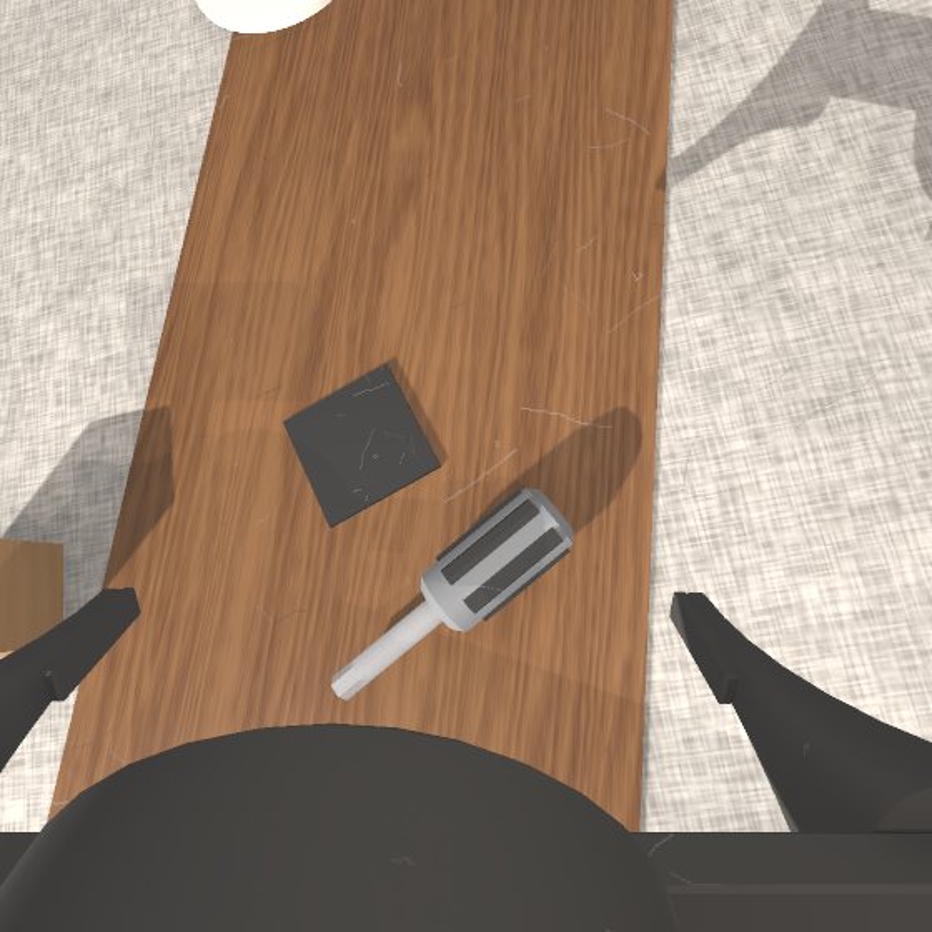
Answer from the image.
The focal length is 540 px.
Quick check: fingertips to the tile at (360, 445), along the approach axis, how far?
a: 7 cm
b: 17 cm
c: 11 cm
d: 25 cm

c

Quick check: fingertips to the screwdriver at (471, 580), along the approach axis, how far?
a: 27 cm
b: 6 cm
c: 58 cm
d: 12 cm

b

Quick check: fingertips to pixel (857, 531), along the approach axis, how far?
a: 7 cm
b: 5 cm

a

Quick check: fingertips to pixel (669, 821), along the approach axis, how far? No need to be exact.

3 cm

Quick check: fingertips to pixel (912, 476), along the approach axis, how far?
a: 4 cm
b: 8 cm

b

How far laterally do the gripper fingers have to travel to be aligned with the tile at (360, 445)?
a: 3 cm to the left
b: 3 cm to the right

a

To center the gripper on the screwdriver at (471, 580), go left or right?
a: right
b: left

a

